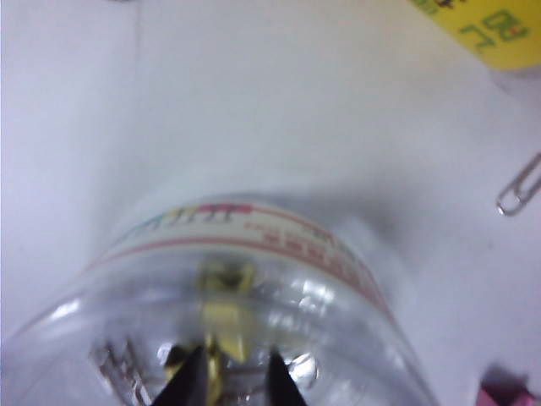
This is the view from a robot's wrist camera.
Seen from the camera, the pale-yellow clips located at (221, 326) lies at a depth of 12.1 cm.
Between the spot at (127, 337) and the spot at (172, 27), the one lying at greater depth is the spot at (127, 337).
Seen from the camera, the spot at (176, 175) lies at a depth of 11.5 cm.
Measured from the camera, the spot at (254, 211) is 11.7 cm away.
The segment joining the spot at (411, 124) and the pale-yellow clips located at (221, 326) has a length of 8.3 cm.
The spot at (282, 342) is at a depth of 12.1 cm.
In camera coordinates, the spot at (32, 114) has a depth of 11.1 cm.
